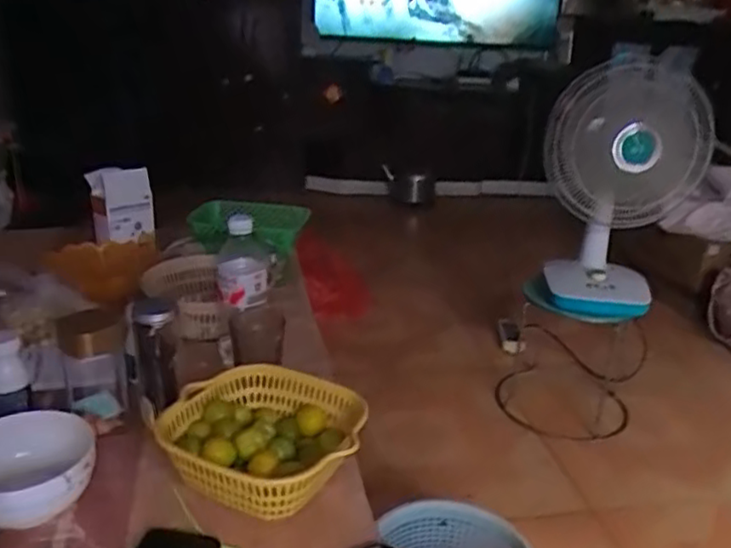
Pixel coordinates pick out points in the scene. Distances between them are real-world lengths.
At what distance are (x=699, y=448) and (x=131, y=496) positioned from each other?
4.292 ft

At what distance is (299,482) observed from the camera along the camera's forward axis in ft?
2.111

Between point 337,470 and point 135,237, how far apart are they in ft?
2.608

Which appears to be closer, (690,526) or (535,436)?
(690,526)

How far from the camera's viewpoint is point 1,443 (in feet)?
2.340

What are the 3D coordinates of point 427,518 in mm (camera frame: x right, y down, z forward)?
(96, 377, 1026)

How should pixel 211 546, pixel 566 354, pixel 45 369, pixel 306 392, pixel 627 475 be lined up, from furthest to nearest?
pixel 566 354
pixel 627 475
pixel 45 369
pixel 306 392
pixel 211 546

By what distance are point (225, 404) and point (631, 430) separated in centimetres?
112.6

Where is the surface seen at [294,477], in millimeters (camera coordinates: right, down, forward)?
(-68, 194, 637)

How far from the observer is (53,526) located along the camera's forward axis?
67.0 centimetres

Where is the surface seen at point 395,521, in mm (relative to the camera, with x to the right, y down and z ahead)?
(46, 381, 1026)

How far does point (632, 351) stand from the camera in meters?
1.783

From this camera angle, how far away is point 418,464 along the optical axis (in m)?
1.387

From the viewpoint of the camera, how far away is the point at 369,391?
5.191ft

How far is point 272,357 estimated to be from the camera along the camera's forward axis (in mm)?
850

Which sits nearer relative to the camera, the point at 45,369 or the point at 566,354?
the point at 45,369

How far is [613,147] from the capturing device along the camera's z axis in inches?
54.98

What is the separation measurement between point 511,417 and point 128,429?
1033 millimetres

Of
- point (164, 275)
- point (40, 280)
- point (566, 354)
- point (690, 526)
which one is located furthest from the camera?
point (566, 354)

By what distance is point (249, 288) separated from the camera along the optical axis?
910 mm

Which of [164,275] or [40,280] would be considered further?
[164,275]

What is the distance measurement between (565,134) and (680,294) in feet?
3.236

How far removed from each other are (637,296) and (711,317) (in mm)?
722
